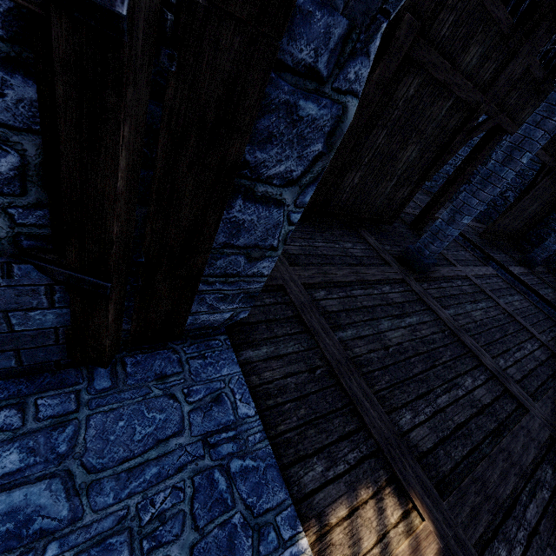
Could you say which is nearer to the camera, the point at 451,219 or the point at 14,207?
the point at 14,207

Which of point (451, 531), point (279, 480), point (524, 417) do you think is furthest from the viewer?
point (524, 417)

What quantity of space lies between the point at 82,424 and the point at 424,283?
235 inches

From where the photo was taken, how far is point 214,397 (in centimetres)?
229

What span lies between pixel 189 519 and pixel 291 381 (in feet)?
4.36

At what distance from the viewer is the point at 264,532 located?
1.80 m

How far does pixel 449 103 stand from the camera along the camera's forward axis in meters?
5.17

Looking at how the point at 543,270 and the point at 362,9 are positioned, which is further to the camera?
the point at 543,270

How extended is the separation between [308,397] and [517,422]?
126 inches

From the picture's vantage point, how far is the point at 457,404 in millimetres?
3518

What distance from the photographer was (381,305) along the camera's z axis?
4.51 meters

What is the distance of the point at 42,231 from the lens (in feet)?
4.44

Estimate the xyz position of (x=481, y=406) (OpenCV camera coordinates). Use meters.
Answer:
(2.71, 1.70, 3.69)

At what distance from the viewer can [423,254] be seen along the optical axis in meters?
5.79

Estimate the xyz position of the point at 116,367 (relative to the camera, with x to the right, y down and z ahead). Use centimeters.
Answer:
(-125, 70, 215)

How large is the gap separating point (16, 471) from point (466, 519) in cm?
340

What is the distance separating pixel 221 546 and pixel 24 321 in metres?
1.75

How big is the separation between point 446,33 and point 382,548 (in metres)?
6.28

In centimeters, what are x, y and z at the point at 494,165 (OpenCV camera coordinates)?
(372, -193, 477)

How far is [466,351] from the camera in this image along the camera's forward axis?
14.9 feet

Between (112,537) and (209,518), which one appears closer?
(112,537)

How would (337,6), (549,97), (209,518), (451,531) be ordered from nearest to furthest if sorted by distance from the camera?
(337,6) → (209,518) → (451,531) → (549,97)

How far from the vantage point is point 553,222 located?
12344mm
